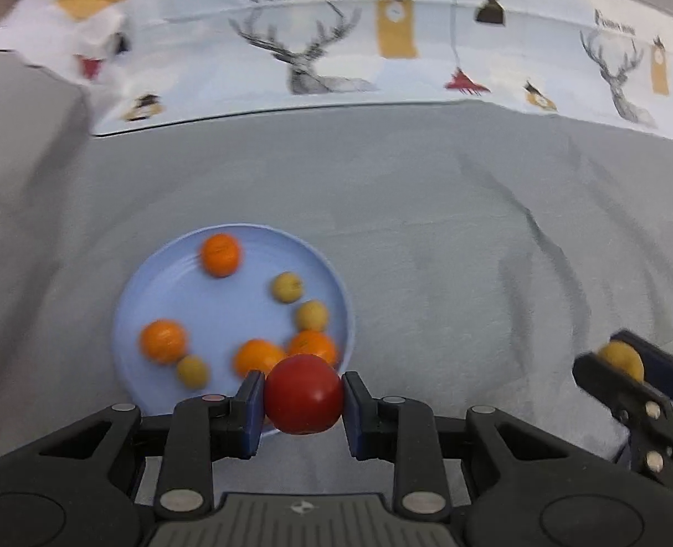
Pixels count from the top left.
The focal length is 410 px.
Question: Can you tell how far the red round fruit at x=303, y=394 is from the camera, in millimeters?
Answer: I'd estimate 131 millimetres.

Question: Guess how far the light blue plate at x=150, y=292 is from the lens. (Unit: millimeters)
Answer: Around 338 millimetres.

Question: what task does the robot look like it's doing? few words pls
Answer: Sorting or moving fruit

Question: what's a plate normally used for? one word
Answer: Serving

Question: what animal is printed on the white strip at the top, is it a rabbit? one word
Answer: Deer

